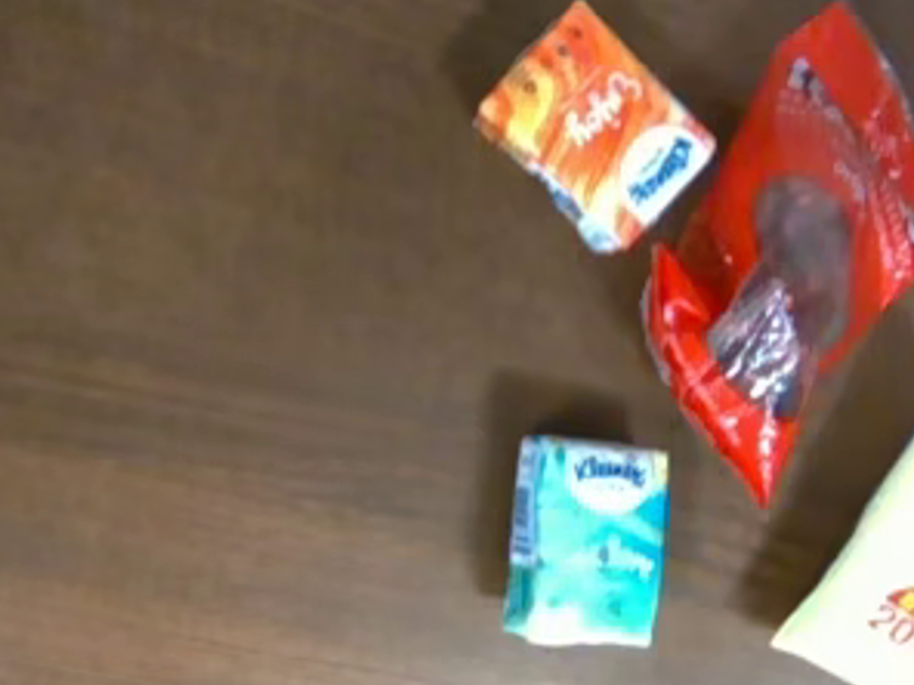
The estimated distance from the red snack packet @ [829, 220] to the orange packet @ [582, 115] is 0.101 m.
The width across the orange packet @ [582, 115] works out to 0.052 m.
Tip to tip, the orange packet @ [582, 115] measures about 0.074 m.
